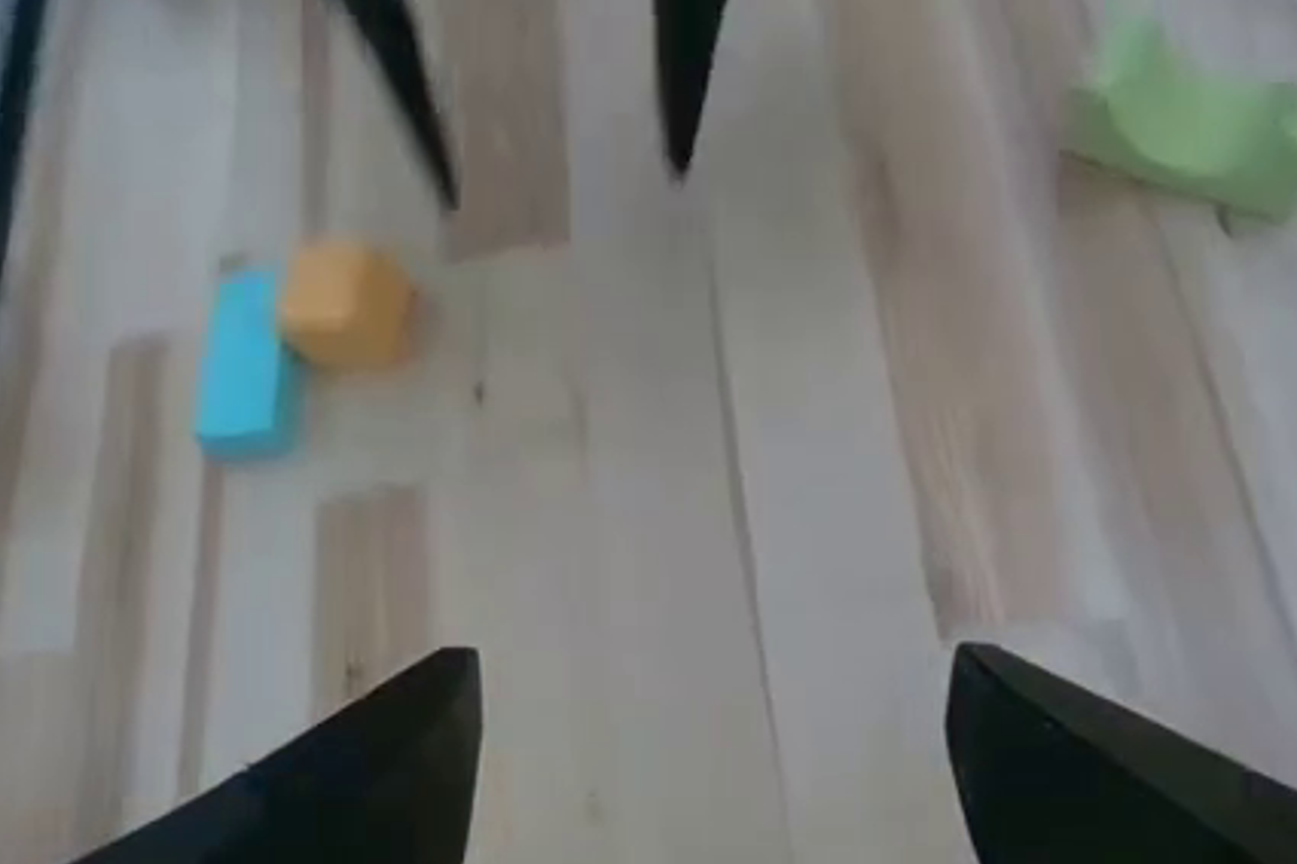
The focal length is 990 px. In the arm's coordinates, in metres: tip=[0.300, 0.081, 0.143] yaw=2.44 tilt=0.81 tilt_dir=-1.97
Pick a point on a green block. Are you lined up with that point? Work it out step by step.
Green block: at (1225, 138)
Where the gripper would land if lowered straight down: (849, 826)
Offset right in the picture ≈ 0.113 m
Offset up in the picture ≈ 0.166 m
Picture right, in the arm's axes = (cos(yaw), sin(yaw)) = (cos(2.44), sin(2.44)) = (-0.764, 0.645)
Picture up, in the arm's axes = (-sin(yaw), cos(yaw)) = (-0.645, -0.764)
Move = offset right × picture right + offset up × picture up = 0.113 × (-0.764, 0.645) + 0.166 × (-0.645, -0.764) = (-0.193, -0.054) m
Target = tip + move = (0.300, 0.081) + (-0.193, -0.054) = (0.107, 0.027) m
Length of the move = √((-0.193)² + (-0.054)²) = 0.200 m
Lined up (within 0.02 m)? 0.200 ≥ 0.02, so no
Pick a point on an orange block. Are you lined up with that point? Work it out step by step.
Orange block: at (349, 291)
Where the gripper would land if lowered straight down: (849, 826)
Offset right in the picture ≈ -0.130 m
Offset up in the picture ≈ 0.154 m
Picture right, in the arm's axes = (cos(yaw), sin(yaw)) = (cos(2.44), sin(2.44)) = (-0.764, 0.645)
Picture up, in the arm's axes = (-sin(yaw), cos(yaw)) = (-0.645, -0.764)
Move = offset right × picture right + offset up × picture up = -0.130 × (-0.764, 0.645) + 0.154 × (-0.645, -0.764) = (0.000, -0.202) m
Target = tip + move = (0.300, 0.081) + (0.000, -0.202) = (0.300, -0.121) m
Length of the move = √(0.000² + (-0.202)²) = 0.202 m
Lined up (within 0.02 m)? 0.202 ≥ 0.02, so no
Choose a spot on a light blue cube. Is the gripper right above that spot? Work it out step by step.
Light blue cube: at (248, 383)
Where the gripper would land if lowered straight down: (849, 826)
Offset right in the picture ≈ -0.172 m
Offset up in the picture ≈ 0.136 m
Picture right, in the arm's axes = (cos(yaw), sin(yaw)) = (cos(2.44), sin(2.44)) = (-0.764, 0.645)
Picture up, in the arm's axes = (-sin(yaw), cos(yaw)) = (-0.645, -0.764)
Move = offset right × picture right + offset up × picture up = -0.172 × (-0.764, 0.645) + 0.136 × (-0.645, -0.764) = (0.044, -0.215) m
Target = tip + move = (0.300, 0.081) + (0.044, -0.215) = (0.344, -0.134) m
Length of the move = √(0.044² + (-0.215)²) = 0.219 m
Lined up (within 0.02 m)? 0.219 ≥ 0.02, so no
